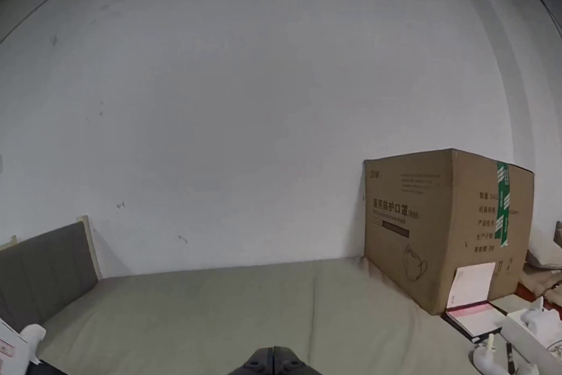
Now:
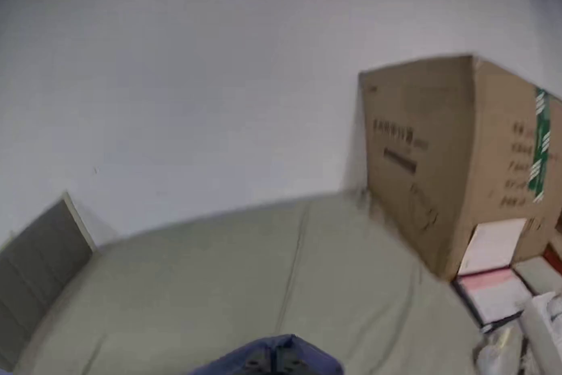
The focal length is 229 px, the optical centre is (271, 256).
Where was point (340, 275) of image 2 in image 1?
[353, 314]
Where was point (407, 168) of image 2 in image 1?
[402, 234]
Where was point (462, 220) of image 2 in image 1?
[446, 265]
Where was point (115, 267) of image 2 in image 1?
[128, 297]
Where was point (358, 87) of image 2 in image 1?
[363, 172]
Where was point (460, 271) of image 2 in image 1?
[448, 305]
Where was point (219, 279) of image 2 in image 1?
[246, 315]
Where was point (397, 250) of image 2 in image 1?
[395, 298]
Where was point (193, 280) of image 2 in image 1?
[219, 315]
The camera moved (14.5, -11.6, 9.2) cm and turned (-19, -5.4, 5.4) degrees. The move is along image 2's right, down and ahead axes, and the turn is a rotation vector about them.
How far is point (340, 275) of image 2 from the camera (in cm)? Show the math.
Match in image 1: (353, 314)
Lens distortion: too large to triangulate
Depth by eye ≈ 55.4 cm
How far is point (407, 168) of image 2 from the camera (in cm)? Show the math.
Match in image 1: (402, 234)
Lens distortion: too large to triangulate
Depth by eye ≈ 54.9 cm
